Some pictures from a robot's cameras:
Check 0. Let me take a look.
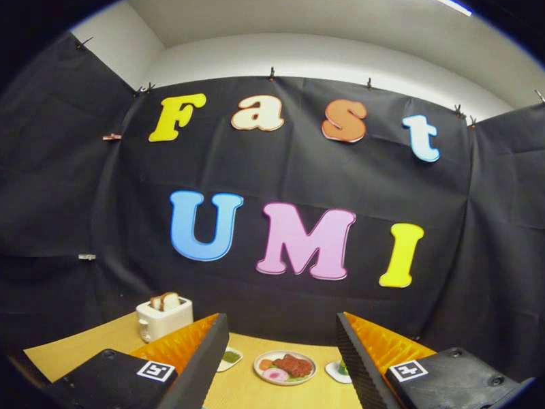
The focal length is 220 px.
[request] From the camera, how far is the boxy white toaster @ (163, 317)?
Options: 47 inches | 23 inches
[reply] 23 inches
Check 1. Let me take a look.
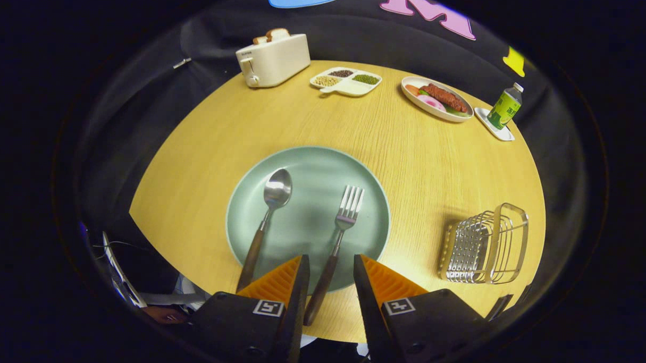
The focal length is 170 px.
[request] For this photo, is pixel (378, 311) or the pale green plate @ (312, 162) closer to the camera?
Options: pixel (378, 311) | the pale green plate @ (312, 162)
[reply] pixel (378, 311)
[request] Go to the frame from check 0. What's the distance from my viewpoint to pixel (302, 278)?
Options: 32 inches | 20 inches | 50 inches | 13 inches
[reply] 32 inches
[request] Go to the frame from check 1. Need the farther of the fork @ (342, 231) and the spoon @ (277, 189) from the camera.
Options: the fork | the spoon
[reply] the spoon
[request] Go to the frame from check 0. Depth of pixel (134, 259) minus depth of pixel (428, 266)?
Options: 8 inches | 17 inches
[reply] 8 inches
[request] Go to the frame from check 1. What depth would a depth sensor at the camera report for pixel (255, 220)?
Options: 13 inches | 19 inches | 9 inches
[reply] 9 inches
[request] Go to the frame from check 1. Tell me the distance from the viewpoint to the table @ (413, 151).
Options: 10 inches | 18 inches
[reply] 10 inches
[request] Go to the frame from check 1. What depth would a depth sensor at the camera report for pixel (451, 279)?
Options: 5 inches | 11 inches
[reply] 5 inches
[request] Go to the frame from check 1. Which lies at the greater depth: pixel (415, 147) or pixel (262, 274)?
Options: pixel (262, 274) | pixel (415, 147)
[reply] pixel (415, 147)
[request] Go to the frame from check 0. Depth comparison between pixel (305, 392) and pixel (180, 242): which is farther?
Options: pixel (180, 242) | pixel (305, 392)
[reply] pixel (180, 242)
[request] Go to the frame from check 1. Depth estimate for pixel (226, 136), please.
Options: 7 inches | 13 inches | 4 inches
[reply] 13 inches
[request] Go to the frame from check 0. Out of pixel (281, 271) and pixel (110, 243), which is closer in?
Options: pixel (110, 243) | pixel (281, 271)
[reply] pixel (281, 271)
